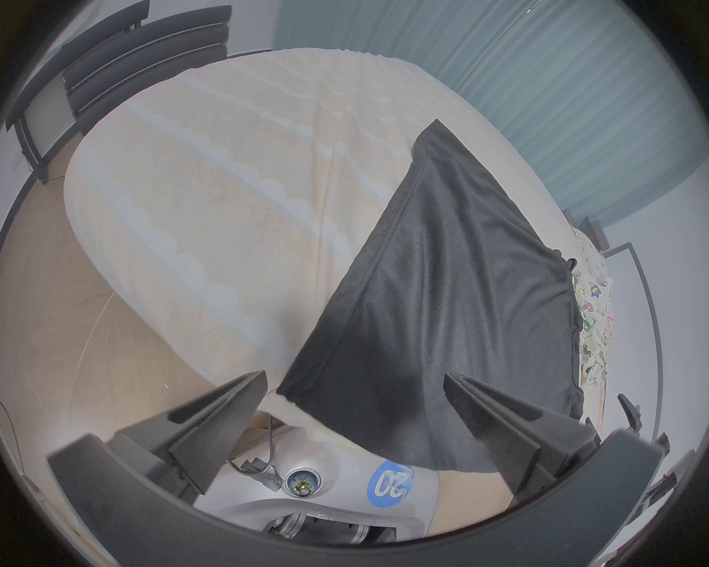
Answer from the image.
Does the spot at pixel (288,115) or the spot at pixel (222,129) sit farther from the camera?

the spot at pixel (288,115)

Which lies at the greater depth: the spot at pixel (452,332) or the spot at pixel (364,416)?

the spot at pixel (452,332)

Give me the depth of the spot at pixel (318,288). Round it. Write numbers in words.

five inches

